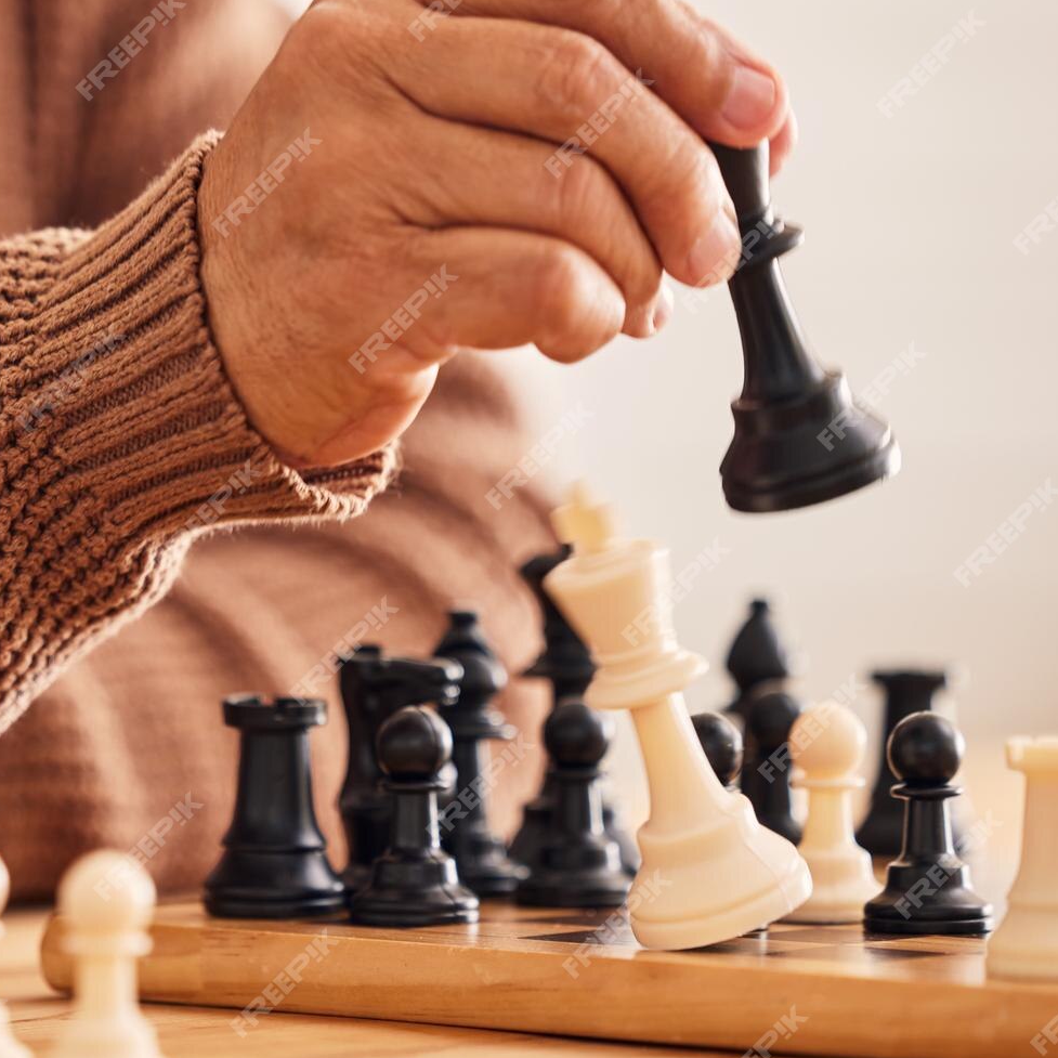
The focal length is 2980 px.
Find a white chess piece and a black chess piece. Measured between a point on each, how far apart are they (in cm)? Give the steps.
White chess piece: pixel (688, 800), depth ≈ 60.6 cm
Black chess piece: pixel (785, 374), depth ≈ 60.8 cm
Gap across the image ≈ 8.9 cm
Depth gap = 60.8 - 60.6 = 0.2 cm
Distance = √(gap across the image² + depth gap²) = √(8.9² + 0.2²) = 8.9 cm
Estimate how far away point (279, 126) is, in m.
0.583
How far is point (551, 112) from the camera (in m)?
0.567
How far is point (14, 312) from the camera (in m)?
0.630
